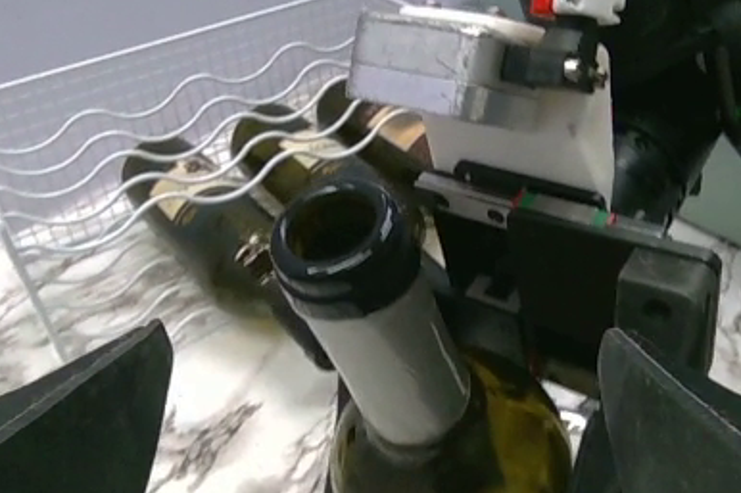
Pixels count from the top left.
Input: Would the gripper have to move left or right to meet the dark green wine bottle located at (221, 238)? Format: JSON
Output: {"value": "left"}
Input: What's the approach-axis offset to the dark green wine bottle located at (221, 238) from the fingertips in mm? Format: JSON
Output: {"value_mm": 264}
